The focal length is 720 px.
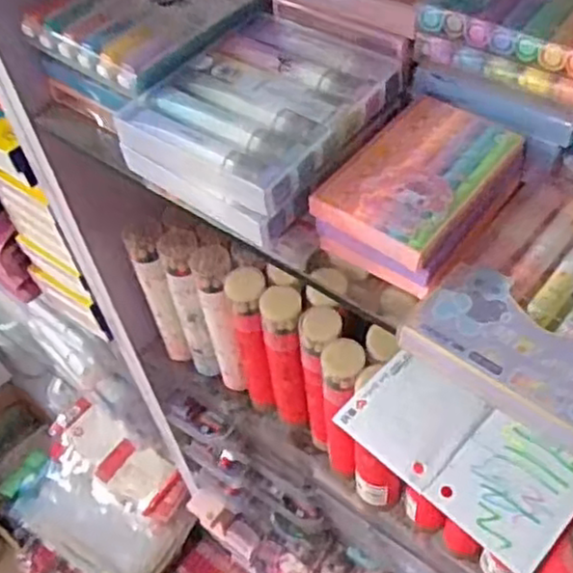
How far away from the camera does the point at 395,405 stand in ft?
1.64

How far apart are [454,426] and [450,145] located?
19.3 cm

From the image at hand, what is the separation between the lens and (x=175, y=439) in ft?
3.12

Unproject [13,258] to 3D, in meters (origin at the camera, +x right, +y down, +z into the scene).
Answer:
(-0.292, -0.031, 0.802)

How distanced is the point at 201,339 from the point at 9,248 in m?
0.24

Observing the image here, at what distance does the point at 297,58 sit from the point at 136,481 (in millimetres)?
892

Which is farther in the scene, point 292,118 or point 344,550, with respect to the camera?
point 344,550

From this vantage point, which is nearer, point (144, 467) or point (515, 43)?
point (515, 43)

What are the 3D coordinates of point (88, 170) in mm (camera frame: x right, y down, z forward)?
(-156, -92, 583)

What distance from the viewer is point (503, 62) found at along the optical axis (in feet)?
1.31

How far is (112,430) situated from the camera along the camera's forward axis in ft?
3.95

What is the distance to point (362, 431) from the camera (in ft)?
1.62

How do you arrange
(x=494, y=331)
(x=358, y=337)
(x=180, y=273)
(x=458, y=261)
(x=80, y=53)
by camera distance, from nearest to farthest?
(x=494, y=331) < (x=458, y=261) < (x=80, y=53) < (x=358, y=337) < (x=180, y=273)

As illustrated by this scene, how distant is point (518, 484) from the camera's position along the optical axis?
0.46 m

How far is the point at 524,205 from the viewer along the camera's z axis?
1.414 feet

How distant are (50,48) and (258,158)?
0.19m

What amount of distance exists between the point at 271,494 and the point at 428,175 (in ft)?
2.10

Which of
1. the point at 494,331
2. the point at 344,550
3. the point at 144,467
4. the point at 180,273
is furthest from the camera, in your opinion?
the point at 144,467

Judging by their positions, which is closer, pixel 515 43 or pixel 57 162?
pixel 515 43

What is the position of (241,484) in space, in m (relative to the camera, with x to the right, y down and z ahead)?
(-0.056, 0.256, 0.941)

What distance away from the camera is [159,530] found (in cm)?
113.7

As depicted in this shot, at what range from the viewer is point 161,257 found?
635 millimetres

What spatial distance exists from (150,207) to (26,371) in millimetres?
976
